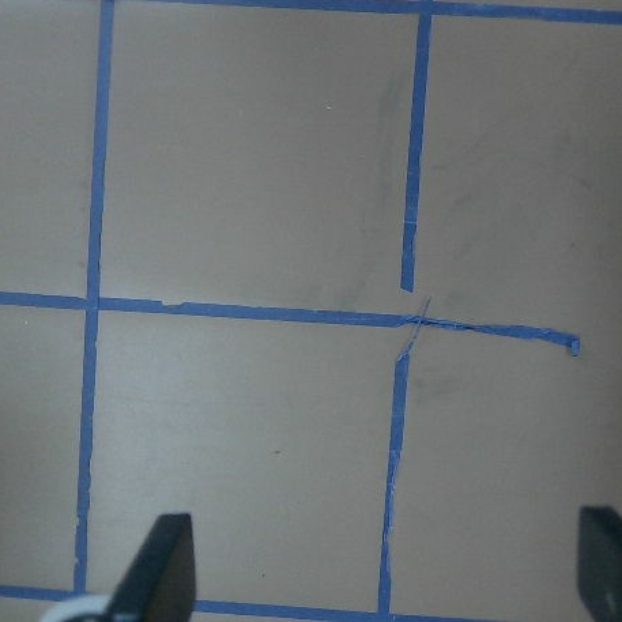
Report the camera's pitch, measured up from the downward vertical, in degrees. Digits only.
5
